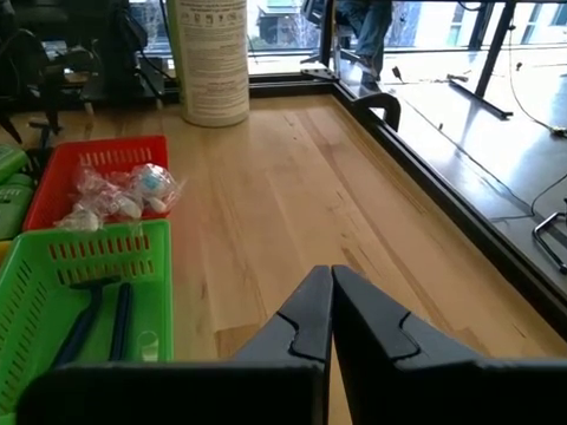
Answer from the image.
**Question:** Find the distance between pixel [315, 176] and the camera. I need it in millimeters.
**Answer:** 484 millimeters

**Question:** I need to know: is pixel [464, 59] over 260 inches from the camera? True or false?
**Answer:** false

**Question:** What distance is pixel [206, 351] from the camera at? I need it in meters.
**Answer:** 0.286 meters

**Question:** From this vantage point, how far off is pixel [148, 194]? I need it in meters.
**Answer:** 0.305 meters

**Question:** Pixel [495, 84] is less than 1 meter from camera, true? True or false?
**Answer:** false

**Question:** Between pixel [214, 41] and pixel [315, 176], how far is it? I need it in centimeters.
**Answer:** 22.6 centimeters

